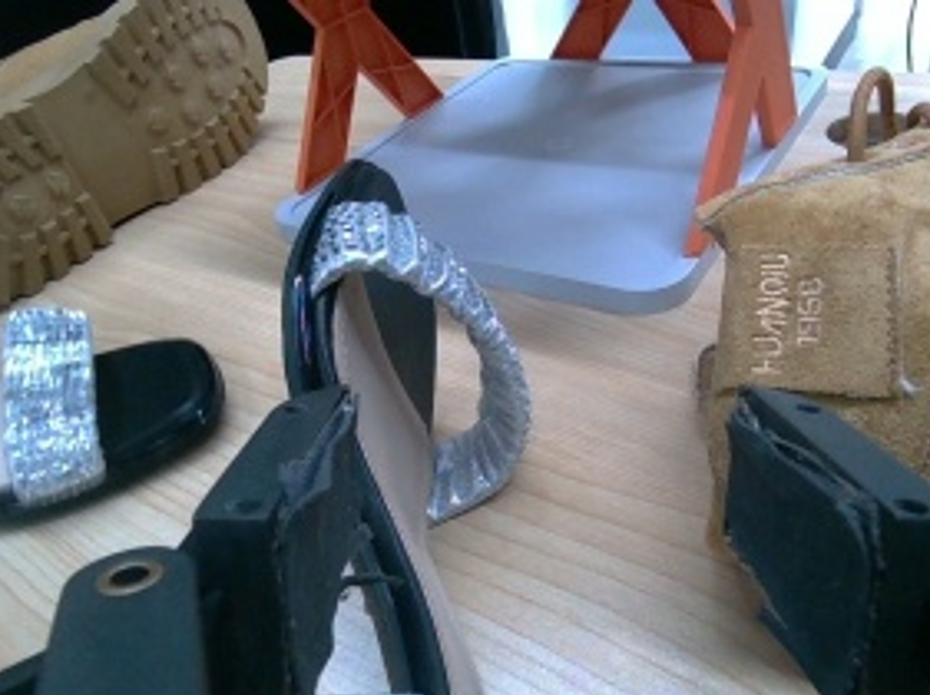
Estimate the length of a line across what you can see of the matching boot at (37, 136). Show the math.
Real size ≈ 12.4 cm
Edges: (7, 61), (86, 257)
Size in pixels = sqrt((86 - 7)^2 + (257 - 61)^2) = 211 px
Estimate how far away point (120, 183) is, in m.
0.445
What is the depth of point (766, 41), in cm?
29.3
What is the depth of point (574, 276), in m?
0.309
